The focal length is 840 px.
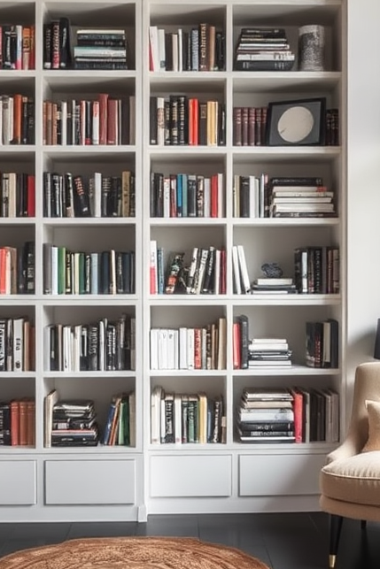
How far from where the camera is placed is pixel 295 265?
4435 millimetres

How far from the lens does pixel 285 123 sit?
4.44 meters

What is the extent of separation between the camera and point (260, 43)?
4.37 meters

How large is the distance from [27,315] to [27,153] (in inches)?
32.0

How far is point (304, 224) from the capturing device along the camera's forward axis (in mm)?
4315

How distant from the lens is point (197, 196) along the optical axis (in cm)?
432

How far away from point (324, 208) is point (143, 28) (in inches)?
50.2

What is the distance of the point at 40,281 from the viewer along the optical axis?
4185 mm

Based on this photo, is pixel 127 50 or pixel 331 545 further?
pixel 127 50

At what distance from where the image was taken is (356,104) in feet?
14.1

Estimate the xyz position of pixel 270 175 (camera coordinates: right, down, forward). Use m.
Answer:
(0.44, -0.58, 4.58)

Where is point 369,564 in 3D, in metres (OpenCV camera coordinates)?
(0.76, 1.18, 3.47)

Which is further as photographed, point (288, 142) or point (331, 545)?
point (288, 142)

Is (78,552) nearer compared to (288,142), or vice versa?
(78,552)

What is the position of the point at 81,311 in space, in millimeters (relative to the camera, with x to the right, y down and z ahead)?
(-584, 152, 4554)

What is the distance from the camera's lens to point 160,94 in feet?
15.1

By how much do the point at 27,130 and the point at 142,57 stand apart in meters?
0.67

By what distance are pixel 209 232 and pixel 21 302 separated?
1.09 meters

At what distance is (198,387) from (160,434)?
43 cm

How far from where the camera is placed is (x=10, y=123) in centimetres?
426

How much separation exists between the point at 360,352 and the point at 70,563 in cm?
176
